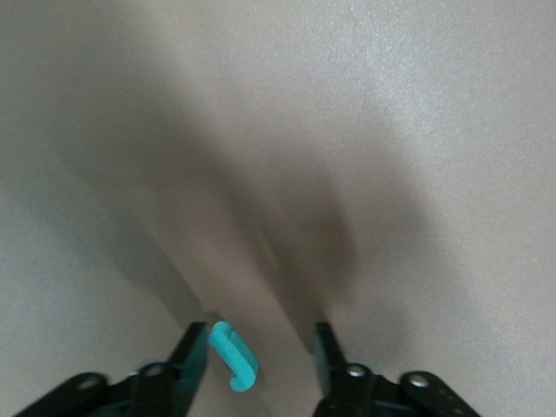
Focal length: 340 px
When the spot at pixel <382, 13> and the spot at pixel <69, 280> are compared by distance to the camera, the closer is the spot at pixel <382, 13>.
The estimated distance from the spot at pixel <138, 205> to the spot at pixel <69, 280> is 0.06 meters.
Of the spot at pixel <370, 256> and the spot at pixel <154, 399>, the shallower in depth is the spot at pixel <154, 399>.
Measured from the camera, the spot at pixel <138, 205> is 0.15 meters away.
